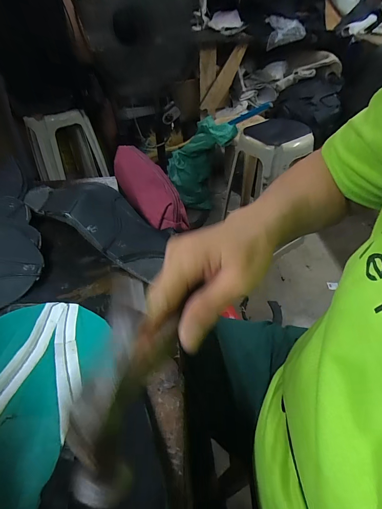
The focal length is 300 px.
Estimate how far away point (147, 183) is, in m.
0.470
